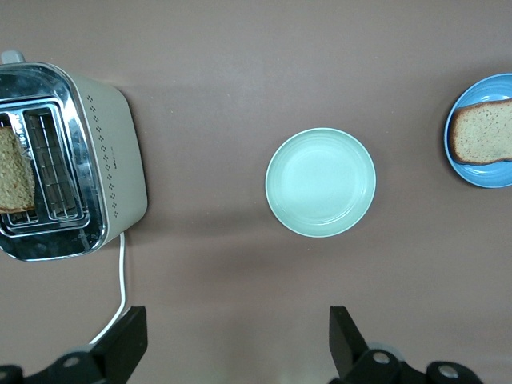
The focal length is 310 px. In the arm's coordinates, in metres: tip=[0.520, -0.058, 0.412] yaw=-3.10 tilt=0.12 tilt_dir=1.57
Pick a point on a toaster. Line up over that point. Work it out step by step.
Toaster: pixel (70, 120)
Where the gripper would land: (254, 182)
Offset right in the image ~ -0.221 m
Offset up in the image ~ 0.111 m
Image right, in the arm's axes = (cos(yaw), sin(yaw)) = (cos(-3.10), sin(-3.10)) = (-0.999, -0.042)
Image up, in the arm's axes = (-sin(yaw), cos(yaw)) = (0.042, -0.999)
Move = offset right * image right + offset up * image up = -0.221 * (-0.999, -0.042) + 0.111 * (0.042, -0.999) = (0.225, -0.102) m
Goal = tip + move = (0.520, -0.058) + (0.225, -0.102) = (0.745, -0.160) m
Length of the move = sqrt(0.225**2 + (-0.102)**2) = 0.247 m
Lined up before moving (within 0.02 m)? 0.247 >= 0.02, so no
